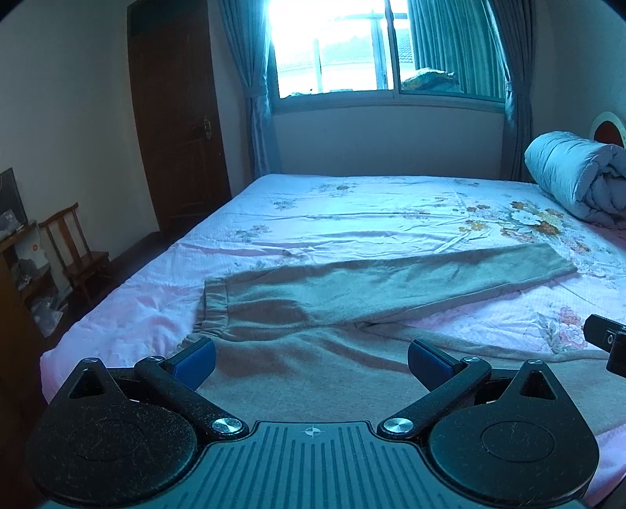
Along the camera's viewing axis, point (164, 346) is 474 millimeters out.
Measured from the camera, the bed at pixel (352, 212) is 960 millimeters away.
In camera coordinates, point (243, 211) has a depth of 1057 millimeters.
